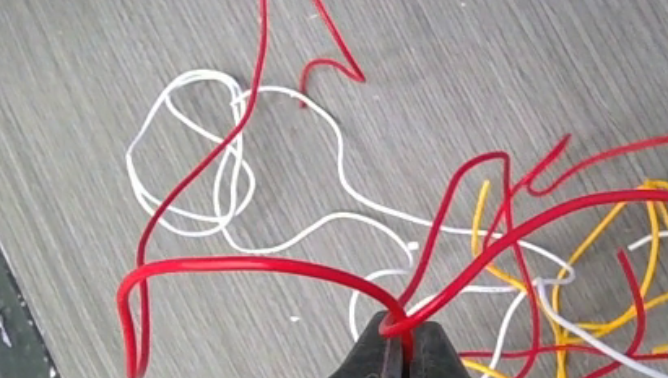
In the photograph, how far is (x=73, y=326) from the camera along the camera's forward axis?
13.76 inches

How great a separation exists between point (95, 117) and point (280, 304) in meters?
0.123

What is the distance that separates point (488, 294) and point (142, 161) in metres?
0.167

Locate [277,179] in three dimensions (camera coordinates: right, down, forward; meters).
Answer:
(-0.023, -0.004, 0.307)

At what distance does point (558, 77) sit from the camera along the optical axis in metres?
0.261

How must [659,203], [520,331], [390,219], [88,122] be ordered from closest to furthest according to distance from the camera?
[659,203] < [520,331] < [390,219] < [88,122]

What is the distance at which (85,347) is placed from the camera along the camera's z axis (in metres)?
0.347

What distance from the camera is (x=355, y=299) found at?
0.295m

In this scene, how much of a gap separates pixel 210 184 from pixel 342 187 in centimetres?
6.2

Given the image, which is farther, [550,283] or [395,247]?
[395,247]

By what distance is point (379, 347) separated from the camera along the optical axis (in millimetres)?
119

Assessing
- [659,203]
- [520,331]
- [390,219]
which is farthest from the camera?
[390,219]

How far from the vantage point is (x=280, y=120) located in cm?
30.6

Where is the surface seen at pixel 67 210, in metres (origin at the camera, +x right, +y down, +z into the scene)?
(-0.124, 0.011, 0.349)

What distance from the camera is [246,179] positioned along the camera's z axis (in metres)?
0.312

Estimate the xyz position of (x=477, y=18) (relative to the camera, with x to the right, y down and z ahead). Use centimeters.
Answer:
(5.6, -6.5, 27.3)

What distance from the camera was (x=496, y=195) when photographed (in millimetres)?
271

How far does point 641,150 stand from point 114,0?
0.237m

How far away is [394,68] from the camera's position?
0.286 meters

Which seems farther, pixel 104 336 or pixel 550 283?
pixel 104 336

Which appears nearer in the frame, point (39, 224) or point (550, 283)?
point (550, 283)

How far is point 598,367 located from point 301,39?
0.586 ft

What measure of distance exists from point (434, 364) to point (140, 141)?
0.250 metres
